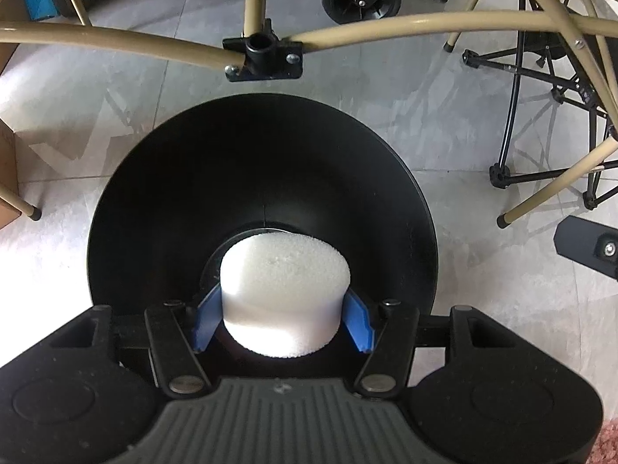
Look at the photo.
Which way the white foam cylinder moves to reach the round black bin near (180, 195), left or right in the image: left.
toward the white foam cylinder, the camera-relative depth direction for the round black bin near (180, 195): closer
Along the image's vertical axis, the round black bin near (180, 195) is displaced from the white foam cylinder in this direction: up.
